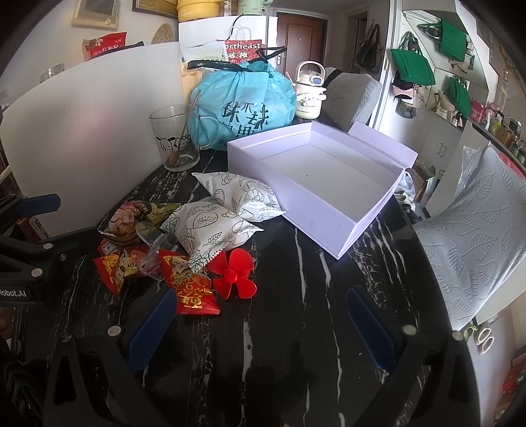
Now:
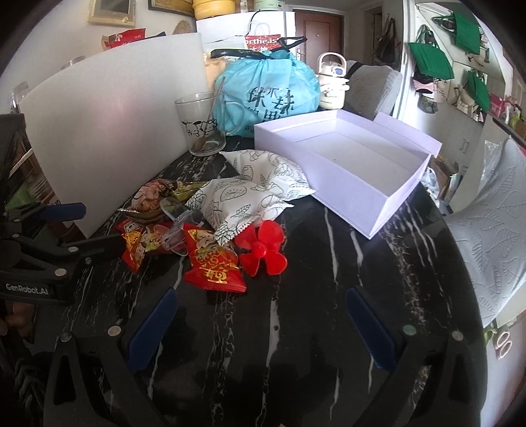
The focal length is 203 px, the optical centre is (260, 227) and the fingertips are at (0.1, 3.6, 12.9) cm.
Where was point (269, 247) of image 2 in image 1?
[239, 274]
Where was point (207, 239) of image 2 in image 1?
[182, 264]
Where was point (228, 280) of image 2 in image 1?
[203, 305]
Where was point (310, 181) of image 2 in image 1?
[281, 202]
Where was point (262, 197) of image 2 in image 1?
[232, 223]
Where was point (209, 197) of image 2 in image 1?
[182, 222]
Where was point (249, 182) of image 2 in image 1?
[220, 208]
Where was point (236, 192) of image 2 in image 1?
[207, 220]
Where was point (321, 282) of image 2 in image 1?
[289, 303]
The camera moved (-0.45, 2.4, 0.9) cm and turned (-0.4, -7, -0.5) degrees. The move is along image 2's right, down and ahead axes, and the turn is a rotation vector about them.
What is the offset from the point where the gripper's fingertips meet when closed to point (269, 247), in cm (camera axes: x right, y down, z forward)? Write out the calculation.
Match in image 1: (239, 274)
Lens distortion: small
Without the rotation = (239, 274) rotated by (0.4, 7, 0.5) degrees = (263, 272)
Parallax in y = 272 - 247 = 25 px
Pixels from centre = 272 - 227 = 45 px
Depth = (focal length × move down - pixels from centre × move ahead) / parallax = (203 × 2.4 - 45 × 0.9) / 25 = (487.2 - 40.5) / 25 = 446.7 / 25 = 17.9 cm
Right of the camera = (x - centre x) × depth / focal length = (269 - 260) × 17.9 / 203 = 0.8 cm
Down from the camera = (y - centre y) × depth / focal length = (247 - 227) × 17.9 / 203 = 1.8 cm
From the fingertips = (right, down, depth) - fingertips = (0.8, 1.8, 17.9) - (0.1, 3.6, 12.9) = (0.7, -1.8, 5.0) cm
Is that point where the fingertips would close? no
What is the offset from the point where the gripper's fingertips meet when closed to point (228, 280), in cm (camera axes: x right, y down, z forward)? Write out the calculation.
Match in image 1: (203, 305)
Lens distortion: too large to triangulate
Depth by eye ≈ 16.3 cm
Right of the camera = (x - centre x) × depth / focal length = (228 - 260) × 16.3 / 203 = -2.6 cm
Down from the camera = (y - centre y) × depth / focal length = (280 - 227) × 16.3 / 203 = 4.3 cm
From the fingertips = (right, down, depth) - fingertips = (-2.6, 4.3, 16.3) - (0.1, 3.6, 12.9) = (-2.7, 0.7, 3.4) cm
Is that point where the fingertips would close? no
